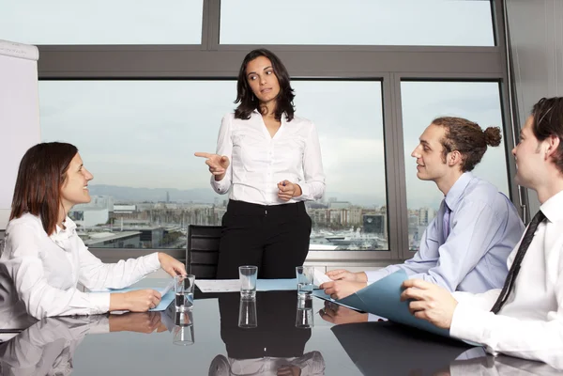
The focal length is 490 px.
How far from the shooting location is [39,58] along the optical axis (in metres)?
3.43

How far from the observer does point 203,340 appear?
0.95 metres

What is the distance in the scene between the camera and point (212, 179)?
2270 mm

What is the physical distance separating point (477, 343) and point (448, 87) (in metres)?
2.96

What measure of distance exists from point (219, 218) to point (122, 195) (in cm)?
72

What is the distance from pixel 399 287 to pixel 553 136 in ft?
1.75

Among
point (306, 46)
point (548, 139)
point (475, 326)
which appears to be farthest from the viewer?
point (306, 46)

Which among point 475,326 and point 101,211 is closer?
point 475,326

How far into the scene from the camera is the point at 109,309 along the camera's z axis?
1.25 meters

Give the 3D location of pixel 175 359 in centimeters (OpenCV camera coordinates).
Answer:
(-18, 29, 84)

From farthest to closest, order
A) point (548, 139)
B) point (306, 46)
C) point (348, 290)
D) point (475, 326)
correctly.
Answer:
1. point (306, 46)
2. point (348, 290)
3. point (548, 139)
4. point (475, 326)

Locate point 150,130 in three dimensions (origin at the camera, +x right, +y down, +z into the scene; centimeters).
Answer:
(-95, -42, 353)

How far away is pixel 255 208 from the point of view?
7.18ft

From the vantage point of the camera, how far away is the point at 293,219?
7.22ft

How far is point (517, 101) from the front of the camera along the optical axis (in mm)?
3381

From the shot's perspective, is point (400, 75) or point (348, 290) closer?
point (348, 290)

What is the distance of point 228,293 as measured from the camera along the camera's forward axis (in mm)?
1498

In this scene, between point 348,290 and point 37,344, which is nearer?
point 37,344

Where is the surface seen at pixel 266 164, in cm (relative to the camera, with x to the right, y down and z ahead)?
(-7, -11, 230)

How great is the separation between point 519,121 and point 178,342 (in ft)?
10.3

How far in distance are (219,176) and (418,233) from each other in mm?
1787

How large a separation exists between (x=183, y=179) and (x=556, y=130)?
2733 mm

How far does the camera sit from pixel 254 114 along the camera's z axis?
240 cm
